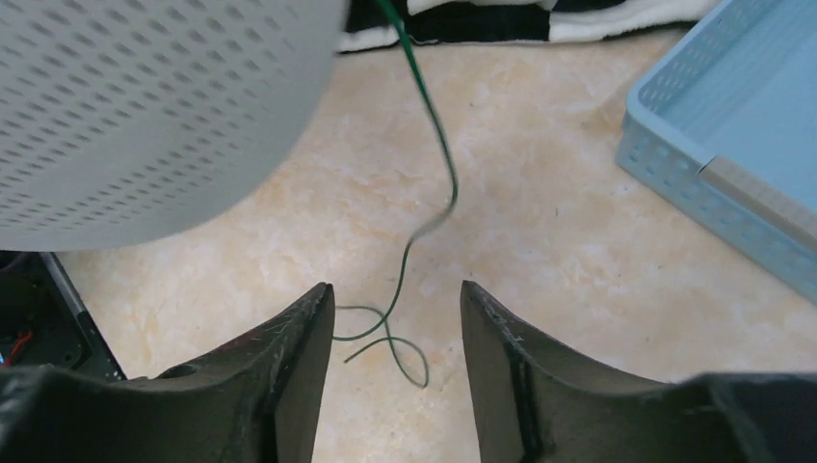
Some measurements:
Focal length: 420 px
Query: Scanning sideways across the image, starting from which edge, right or left, would the pale grey perforated spool at (160, 92) turn up sooner?
Result: Left
Query: Which sideways error, left or right from the camera's view, does the gripper have when the pale grey perforated spool at (160, 92) is the reference?
Result: Right
